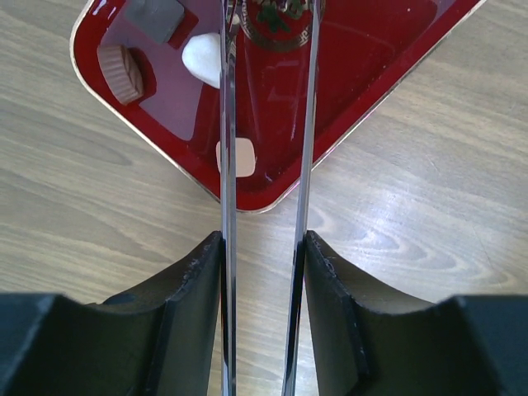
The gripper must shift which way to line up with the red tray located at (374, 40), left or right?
The red tray located at (374, 40)? right.
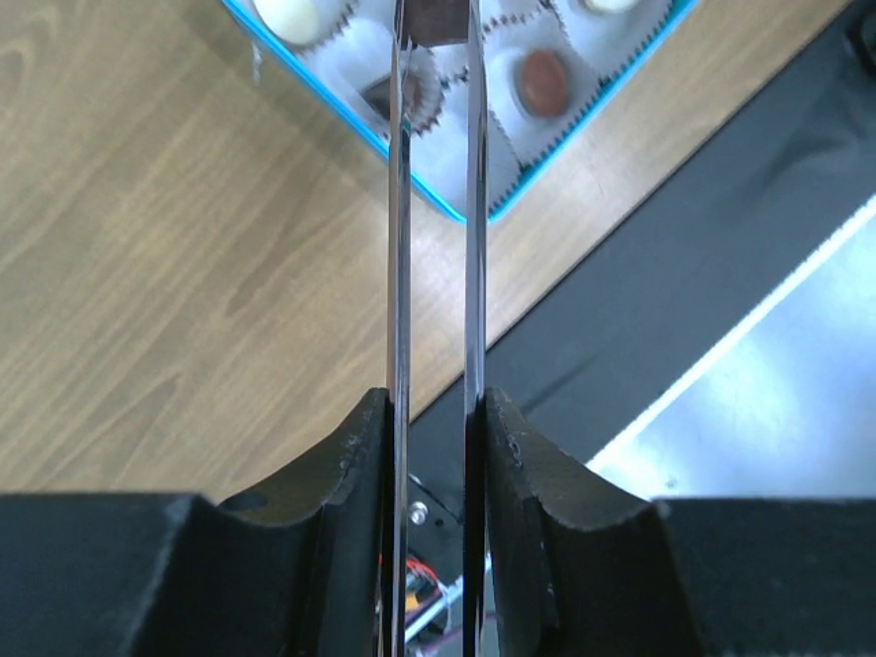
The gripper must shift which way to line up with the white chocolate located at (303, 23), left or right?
The white chocolate located at (303, 23)? left.
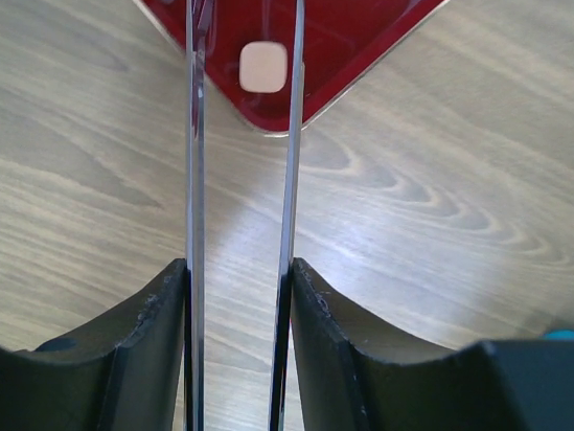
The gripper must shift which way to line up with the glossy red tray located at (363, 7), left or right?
The glossy red tray located at (363, 7)? right.
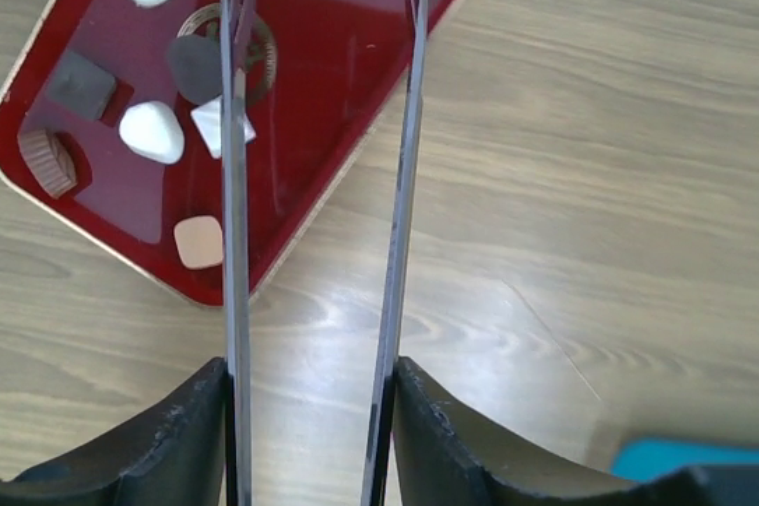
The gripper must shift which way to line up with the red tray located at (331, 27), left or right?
The red tray located at (331, 27)? right.
